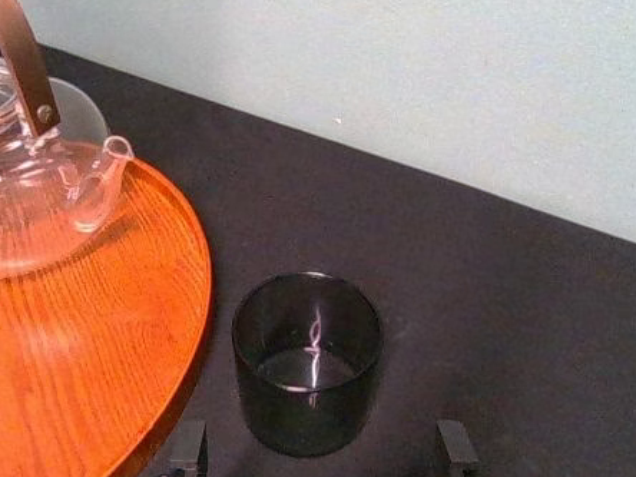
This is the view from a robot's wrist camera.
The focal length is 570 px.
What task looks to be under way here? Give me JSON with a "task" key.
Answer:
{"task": "the gripper seems to be approaching the dark cup, perhaps to pick it up"}
I want to know how far the tray at 56,345 is from the camera. Reply in plain English.
Answer:
Seen from the camera, the tray at 56,345 lies at a depth of 30.0 cm.
I need to know which is nearer the camera, point 238,388 or point 598,214. Reply in plain English.
Answer:
Of point 238,388 and point 598,214, the camera is closer to point 238,388.
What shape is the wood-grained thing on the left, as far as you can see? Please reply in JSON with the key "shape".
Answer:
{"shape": "round"}
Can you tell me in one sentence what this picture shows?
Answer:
A dark, empty-looking cup stands on a black surface beside an orange wood-grained tray holding a clear glass teapot, with a pale wall behind and gripper tips at the bottom edge.
